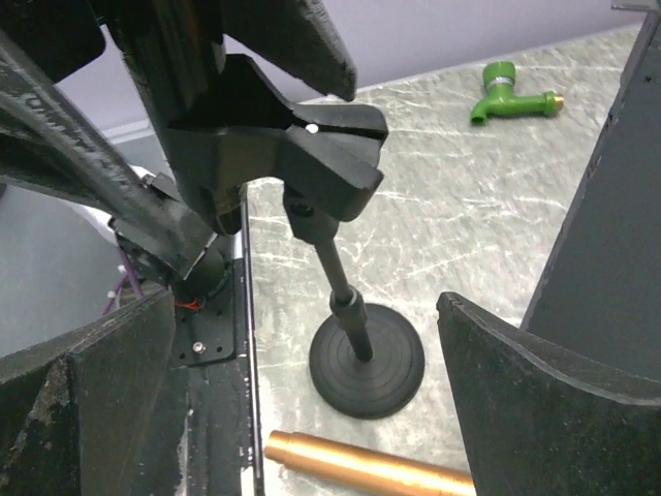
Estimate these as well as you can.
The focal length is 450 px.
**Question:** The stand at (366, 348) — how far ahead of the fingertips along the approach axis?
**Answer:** 10.2 centimetres

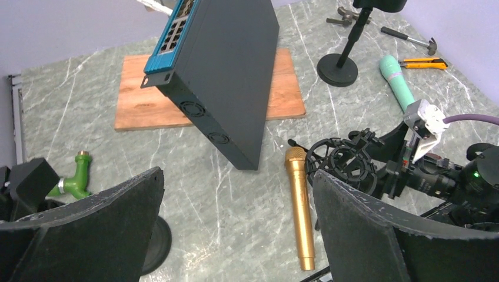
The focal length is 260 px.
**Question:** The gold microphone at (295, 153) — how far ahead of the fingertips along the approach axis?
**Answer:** 23.1 centimetres

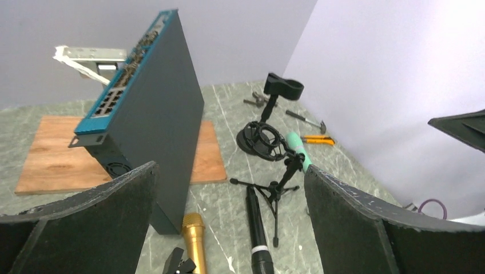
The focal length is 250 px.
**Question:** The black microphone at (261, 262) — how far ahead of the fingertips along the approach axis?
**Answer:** 3.8 centimetres

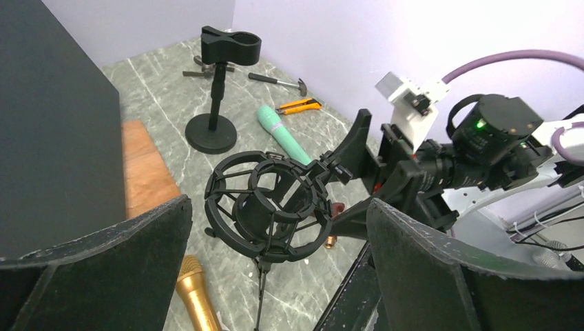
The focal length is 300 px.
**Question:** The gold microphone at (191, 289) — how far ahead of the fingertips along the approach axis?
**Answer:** 4.8 centimetres

